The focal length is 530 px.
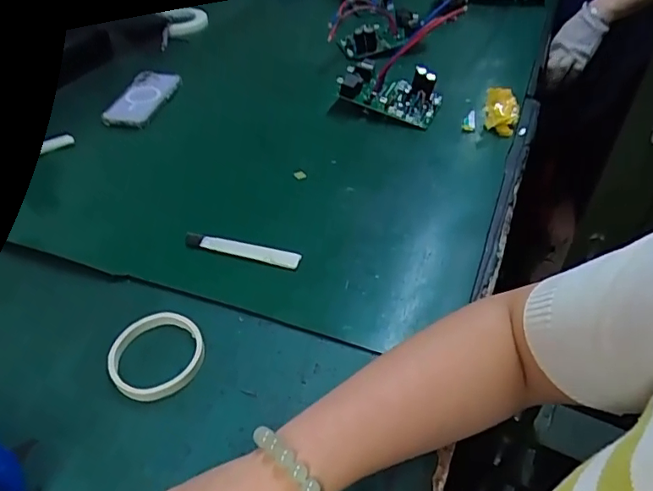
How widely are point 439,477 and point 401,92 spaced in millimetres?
583

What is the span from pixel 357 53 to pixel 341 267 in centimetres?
54.5

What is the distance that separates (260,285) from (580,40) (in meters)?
0.780

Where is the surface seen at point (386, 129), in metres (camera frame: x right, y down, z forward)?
(0.087, -0.168, 0.767)

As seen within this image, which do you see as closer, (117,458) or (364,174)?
(117,458)

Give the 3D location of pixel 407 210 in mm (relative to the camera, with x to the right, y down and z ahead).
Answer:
(98, -43, 639)

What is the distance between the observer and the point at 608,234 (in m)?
0.426

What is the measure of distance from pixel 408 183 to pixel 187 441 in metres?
0.412

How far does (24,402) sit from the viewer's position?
48.4 cm

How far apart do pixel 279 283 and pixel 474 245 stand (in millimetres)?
227

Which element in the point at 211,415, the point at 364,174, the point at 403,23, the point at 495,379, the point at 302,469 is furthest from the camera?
the point at 403,23

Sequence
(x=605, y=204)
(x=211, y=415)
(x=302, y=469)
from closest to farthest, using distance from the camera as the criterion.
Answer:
(x=302, y=469) < (x=605, y=204) < (x=211, y=415)

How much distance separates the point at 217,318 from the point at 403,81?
1.640ft

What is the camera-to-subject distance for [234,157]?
0.726 m

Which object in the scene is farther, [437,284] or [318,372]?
[437,284]

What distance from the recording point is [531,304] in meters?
0.354

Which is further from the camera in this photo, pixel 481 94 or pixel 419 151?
pixel 481 94

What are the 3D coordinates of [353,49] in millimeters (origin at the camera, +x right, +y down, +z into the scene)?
(49, -363, 975)

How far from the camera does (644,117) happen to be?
0.356 meters

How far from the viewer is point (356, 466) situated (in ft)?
1.063

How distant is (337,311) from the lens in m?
0.535

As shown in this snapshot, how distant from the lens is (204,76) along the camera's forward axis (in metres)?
1.035

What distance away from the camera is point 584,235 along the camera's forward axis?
0.435 meters
